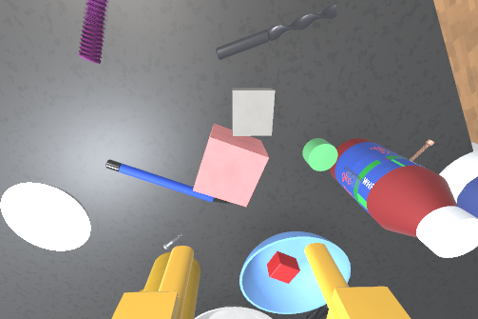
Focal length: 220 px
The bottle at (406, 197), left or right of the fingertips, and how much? Right: 10.8 cm
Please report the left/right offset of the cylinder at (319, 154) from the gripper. Right: 7.7 cm
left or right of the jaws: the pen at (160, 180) Left
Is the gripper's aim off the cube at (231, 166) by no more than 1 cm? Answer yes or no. No
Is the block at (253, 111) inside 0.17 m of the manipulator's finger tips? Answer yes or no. Yes
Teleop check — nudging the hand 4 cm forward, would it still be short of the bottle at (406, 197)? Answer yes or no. No
